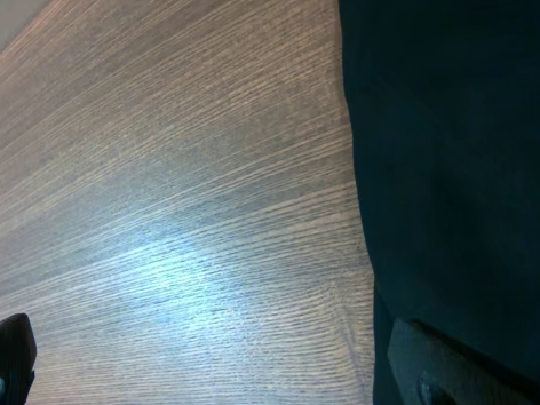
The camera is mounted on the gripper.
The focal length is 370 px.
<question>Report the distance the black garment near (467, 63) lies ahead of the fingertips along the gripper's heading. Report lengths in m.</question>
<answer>~0.086 metres</answer>
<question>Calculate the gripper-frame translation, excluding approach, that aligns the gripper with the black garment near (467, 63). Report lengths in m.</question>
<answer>right 0.099 metres; up 0.059 metres</answer>
